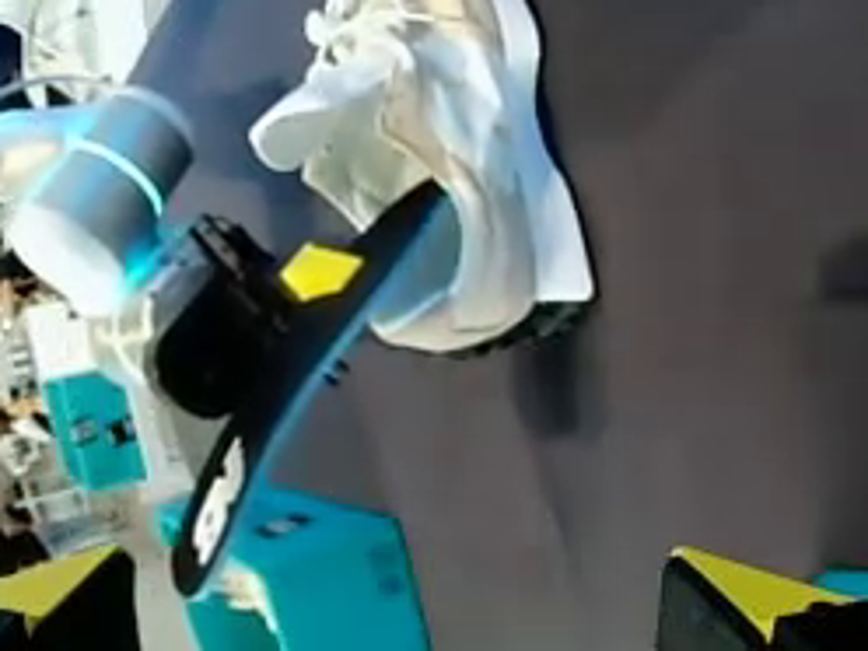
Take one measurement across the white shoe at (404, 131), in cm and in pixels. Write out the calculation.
Actual size ~ 15.4 cm
Opposite edges: (267, 163), (533, 102)
Size in the image = sqrt((533 - 267)**2 + (163 - 102)**2) = 273 px
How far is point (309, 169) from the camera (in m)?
0.423
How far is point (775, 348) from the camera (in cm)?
32.5
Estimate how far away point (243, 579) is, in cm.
72.8
